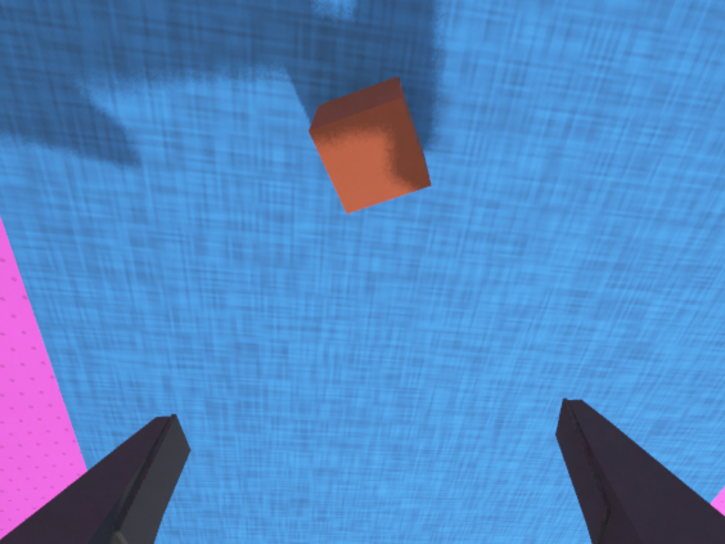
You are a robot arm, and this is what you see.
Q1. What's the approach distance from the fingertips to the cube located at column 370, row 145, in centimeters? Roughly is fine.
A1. 7 cm

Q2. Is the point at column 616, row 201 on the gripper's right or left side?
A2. right

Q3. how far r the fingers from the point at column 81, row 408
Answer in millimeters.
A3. 214 mm

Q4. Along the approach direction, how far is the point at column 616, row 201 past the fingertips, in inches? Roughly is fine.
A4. 4 in

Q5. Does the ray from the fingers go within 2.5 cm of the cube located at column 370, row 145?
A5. no

